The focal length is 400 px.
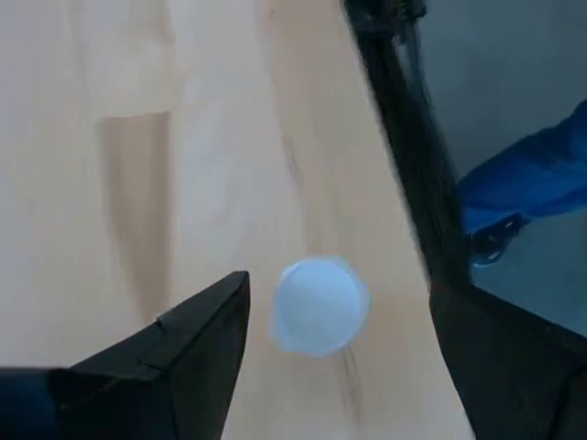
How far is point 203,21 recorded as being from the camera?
0.692 ft

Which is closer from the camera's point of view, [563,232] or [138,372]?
[138,372]

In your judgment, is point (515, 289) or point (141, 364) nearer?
point (141, 364)

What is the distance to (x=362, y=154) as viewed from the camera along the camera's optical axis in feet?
0.657

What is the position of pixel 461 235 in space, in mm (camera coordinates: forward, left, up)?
(190, -83, -7)

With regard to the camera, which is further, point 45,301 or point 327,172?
point 327,172

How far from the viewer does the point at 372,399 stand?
6.67 inches

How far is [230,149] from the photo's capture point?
19.3cm

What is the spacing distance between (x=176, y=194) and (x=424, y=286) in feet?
0.406

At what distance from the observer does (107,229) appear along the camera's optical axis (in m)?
0.176

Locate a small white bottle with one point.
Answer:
(319, 304)

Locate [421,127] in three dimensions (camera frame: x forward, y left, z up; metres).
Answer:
(0.203, -0.067, 0.048)

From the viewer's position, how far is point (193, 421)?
0.068 meters

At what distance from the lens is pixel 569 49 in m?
1.294

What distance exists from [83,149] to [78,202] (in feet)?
0.083

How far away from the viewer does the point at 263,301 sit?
17.5cm

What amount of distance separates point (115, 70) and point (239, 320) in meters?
0.161

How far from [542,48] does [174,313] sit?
5.209 feet
